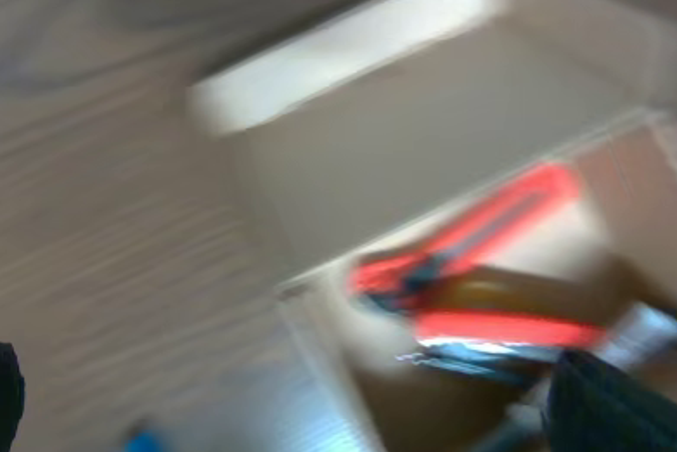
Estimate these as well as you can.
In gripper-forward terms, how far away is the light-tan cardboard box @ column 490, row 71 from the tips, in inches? 9.7 in
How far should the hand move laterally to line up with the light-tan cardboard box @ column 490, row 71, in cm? right by 12.3 cm
